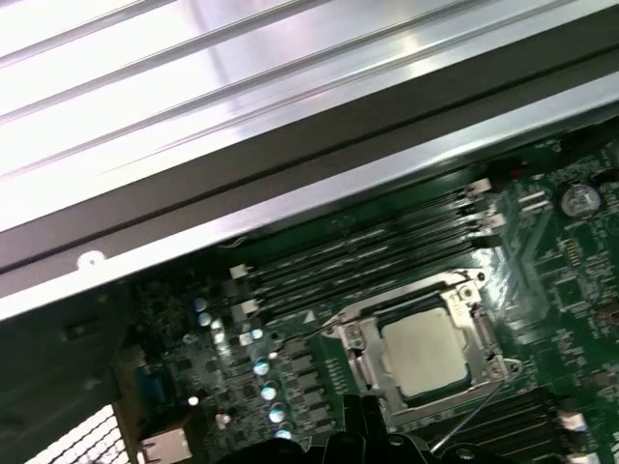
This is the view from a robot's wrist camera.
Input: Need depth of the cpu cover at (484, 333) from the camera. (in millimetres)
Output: Around 222 millimetres.
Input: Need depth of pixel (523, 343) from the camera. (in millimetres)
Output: Around 223 millimetres.
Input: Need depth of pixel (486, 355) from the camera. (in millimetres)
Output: Around 222 millimetres.
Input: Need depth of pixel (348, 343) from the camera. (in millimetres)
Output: Around 224 millimetres.
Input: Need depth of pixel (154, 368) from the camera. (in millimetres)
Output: Around 225 millimetres.
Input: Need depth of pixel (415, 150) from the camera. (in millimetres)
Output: Around 85 millimetres.
